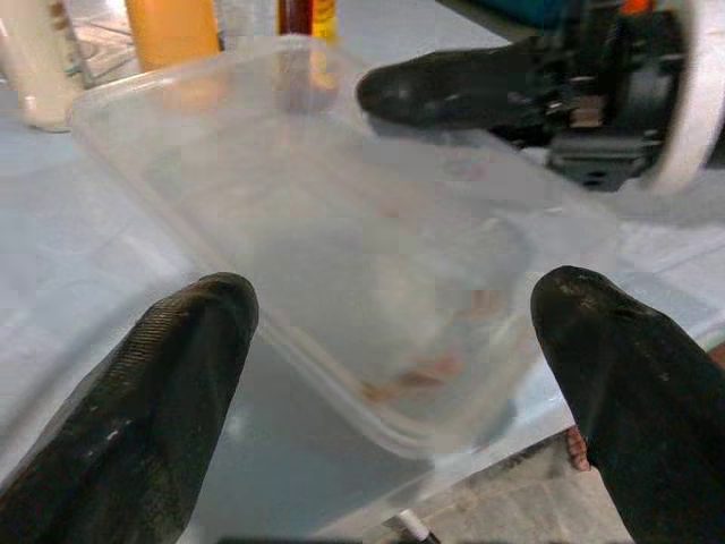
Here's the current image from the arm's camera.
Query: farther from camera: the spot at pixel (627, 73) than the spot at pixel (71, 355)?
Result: no
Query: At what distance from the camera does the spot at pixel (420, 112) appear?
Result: 17.4 cm
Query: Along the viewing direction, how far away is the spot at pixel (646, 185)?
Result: 15.8 cm
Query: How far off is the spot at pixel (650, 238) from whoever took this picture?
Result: 24.6 cm
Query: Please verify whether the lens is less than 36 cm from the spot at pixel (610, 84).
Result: yes
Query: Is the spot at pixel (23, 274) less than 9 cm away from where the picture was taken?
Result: no
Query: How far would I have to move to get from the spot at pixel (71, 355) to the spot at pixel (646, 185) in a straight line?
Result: 21.2 cm
